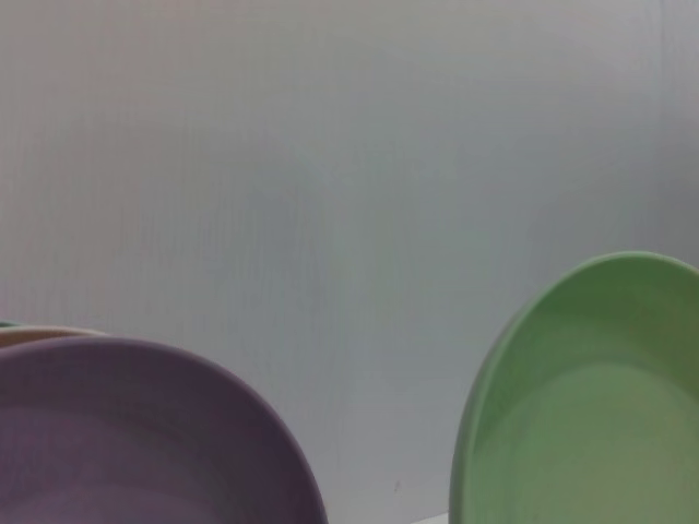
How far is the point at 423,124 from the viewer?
0.562 m

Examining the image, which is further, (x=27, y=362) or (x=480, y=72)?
(x=480, y=72)

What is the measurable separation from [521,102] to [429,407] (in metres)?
0.294

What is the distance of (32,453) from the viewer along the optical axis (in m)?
0.212

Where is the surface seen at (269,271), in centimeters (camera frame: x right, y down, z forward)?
(-5.4, 0.5, 49.3)

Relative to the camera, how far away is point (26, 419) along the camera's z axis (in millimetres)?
210

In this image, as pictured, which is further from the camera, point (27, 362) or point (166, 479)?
point (166, 479)

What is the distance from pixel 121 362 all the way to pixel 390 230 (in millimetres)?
355

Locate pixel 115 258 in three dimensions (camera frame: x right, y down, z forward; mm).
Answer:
(-147, -4, 433)

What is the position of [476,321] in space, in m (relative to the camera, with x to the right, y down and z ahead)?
(0.123, 0.052, 0.610)

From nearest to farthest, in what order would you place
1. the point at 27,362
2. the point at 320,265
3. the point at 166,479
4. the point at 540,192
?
the point at 27,362 < the point at 166,479 < the point at 320,265 < the point at 540,192

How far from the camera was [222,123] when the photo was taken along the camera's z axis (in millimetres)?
467

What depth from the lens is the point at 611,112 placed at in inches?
27.21

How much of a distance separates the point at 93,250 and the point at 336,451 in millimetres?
249

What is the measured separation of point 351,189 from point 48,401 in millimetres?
346

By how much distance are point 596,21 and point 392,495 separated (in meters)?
0.499

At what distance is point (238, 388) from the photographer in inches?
9.39

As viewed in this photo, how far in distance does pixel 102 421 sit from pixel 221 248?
254mm

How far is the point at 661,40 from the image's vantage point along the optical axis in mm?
729

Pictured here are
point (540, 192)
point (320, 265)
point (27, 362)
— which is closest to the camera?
point (27, 362)

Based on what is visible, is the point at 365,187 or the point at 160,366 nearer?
the point at 160,366

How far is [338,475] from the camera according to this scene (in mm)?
540

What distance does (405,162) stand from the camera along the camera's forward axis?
555mm
